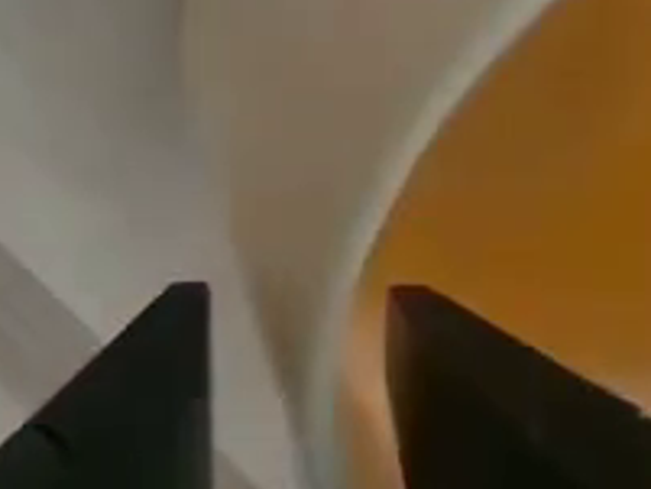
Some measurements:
- Give the 3D distance separating the point at (56, 458) and the point at (393, 21). A rough figure will do.
- Around 48 mm, point to point.
- Which is nearer in depth, the point at (312, 364) or the point at (529, 189)?
- That would be the point at (312, 364).
- distance camera the point at (393, 21)
A rough figure will do.
- Estimated at 94 mm.
- depth check: the point at (574, 150) vs the point at (403, 325), which is farther
- The point at (574, 150), by depth.
- I want to know how far the point at (56, 458) is from the camera. A rough figure will do.
- It's 69 mm away.
- Estimate the camera's range to the point at (451, 17). A rough figure will do.
- Its depth is about 87 mm.
